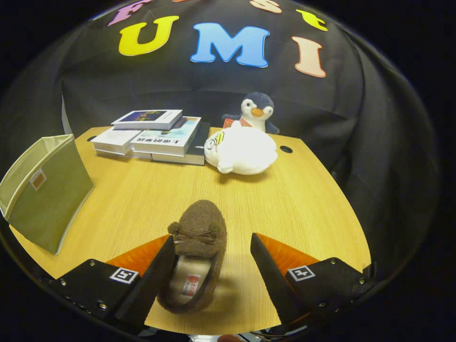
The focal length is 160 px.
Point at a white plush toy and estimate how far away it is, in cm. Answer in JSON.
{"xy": [239, 147], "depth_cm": 36.6}
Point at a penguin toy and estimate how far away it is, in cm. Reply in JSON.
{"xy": [258, 105], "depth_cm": 40.1}
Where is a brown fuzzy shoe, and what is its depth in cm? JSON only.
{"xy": [199, 232], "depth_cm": 20.2}
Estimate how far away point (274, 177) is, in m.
0.41
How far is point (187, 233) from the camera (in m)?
0.20
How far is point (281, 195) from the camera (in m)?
0.36
